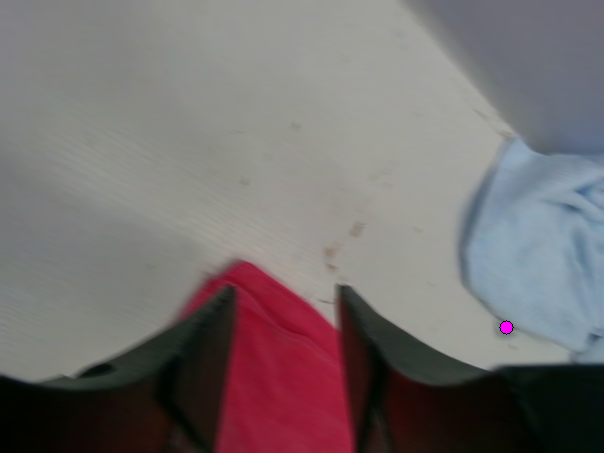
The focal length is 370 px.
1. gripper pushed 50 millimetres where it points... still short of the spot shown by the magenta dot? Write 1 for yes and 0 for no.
1
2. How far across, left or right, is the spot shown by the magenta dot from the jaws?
231 millimetres to the right to line up with the spot shown by the magenta dot.
